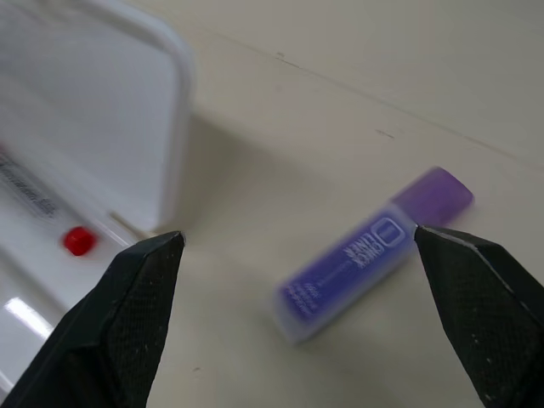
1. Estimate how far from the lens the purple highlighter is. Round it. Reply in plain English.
From the lens, the purple highlighter is about 15 centimeters away.
